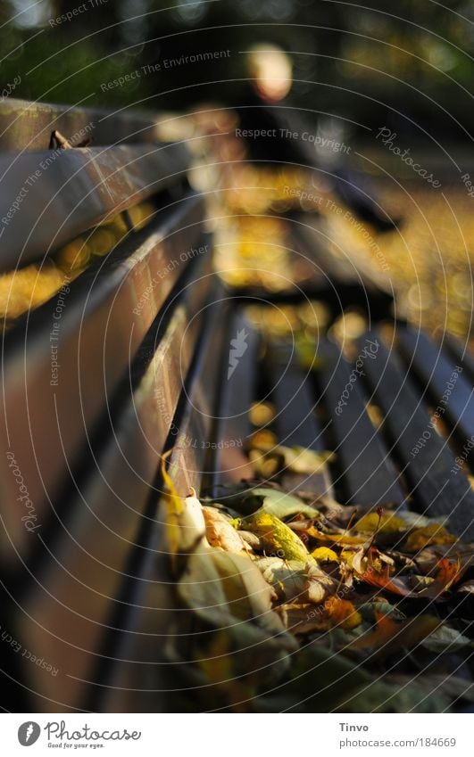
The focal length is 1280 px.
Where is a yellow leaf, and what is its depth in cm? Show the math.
Pixel: (171, 513)
Edges: (166, 454), (175, 566)
Size in the image = √((175 - 166)² + (566 - 454)²) = 112 px
True size ≈ 7.6 cm
Depth = focal length · true size / size in the image = 1280 · 7.6 / 112 = 86.9 cm
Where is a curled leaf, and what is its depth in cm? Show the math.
Pixel: (395, 634)
Edges: (347, 647), (440, 621)
Size in the image = √((440 - 347)² + (647 - 621)²) = 97 px
True size ≈ 6.8 cm
Depth = focal length · true size / size in the image = 1280 · 6.8 / 97 = 89.7 cm
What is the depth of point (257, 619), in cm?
87.2
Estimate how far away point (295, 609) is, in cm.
92.1
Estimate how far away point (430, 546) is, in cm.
106.7
